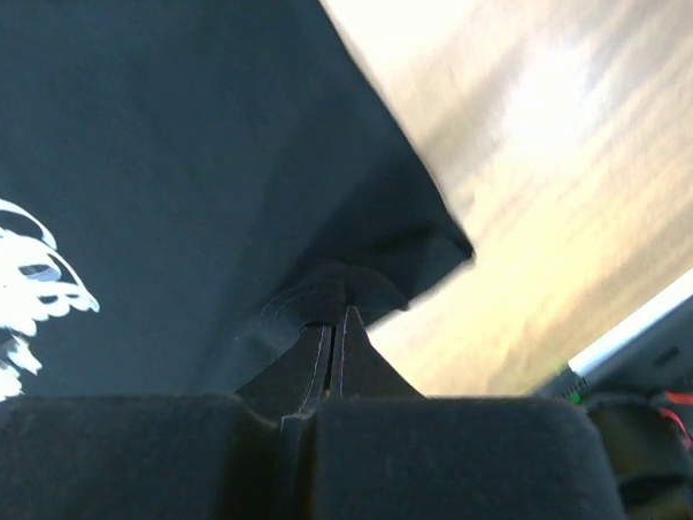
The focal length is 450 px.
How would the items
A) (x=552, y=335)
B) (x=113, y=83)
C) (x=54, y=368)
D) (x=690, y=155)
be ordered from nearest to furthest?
1. (x=690, y=155)
2. (x=113, y=83)
3. (x=552, y=335)
4. (x=54, y=368)

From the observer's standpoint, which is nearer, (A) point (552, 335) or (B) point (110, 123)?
(B) point (110, 123)

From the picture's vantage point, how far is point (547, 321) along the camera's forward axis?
25.5 cm

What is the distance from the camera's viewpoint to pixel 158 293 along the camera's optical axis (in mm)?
283

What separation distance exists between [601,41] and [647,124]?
45 millimetres

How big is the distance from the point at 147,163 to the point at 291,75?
0.093 metres

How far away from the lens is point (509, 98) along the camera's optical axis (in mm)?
209

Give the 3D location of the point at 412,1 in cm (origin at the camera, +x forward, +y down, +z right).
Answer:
(19.8, -11.5, 2.9)

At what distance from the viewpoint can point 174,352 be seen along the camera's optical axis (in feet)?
0.995

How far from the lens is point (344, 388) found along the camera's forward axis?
83mm

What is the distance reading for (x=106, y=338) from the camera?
0.306 meters

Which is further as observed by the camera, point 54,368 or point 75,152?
point 54,368

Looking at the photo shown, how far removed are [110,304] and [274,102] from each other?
173mm

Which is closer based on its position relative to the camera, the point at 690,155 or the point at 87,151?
the point at 690,155

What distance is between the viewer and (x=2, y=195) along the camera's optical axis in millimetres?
269

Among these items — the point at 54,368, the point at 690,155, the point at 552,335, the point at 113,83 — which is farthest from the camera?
the point at 54,368

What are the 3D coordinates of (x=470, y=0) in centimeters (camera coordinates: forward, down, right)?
(19.5, -11.4, 5.4)

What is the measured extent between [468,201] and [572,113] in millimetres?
63

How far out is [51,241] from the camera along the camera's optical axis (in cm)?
27.8

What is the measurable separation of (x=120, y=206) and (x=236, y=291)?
0.081m

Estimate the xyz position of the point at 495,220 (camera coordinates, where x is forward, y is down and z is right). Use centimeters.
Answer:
(23.5, -2.1, 7.8)

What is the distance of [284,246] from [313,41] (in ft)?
0.349

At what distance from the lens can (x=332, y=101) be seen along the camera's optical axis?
0.218 meters
